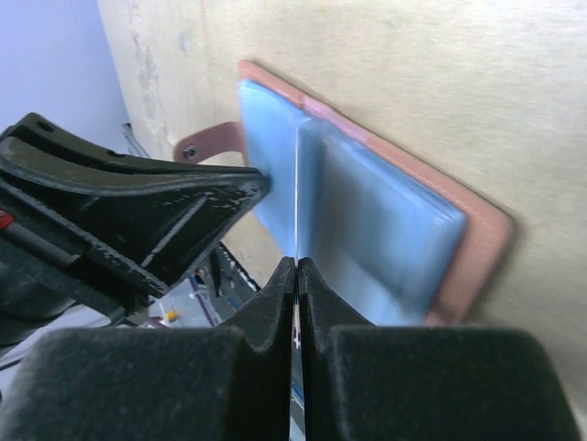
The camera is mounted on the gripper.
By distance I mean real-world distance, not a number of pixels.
Measure the point at (220, 234) to the point at (505, 84), straight line.
154 millimetres
what is distance of the point at (545, 61) to the camera
81 millimetres
Distance of the point at (106, 87) from the lens?
581 millimetres
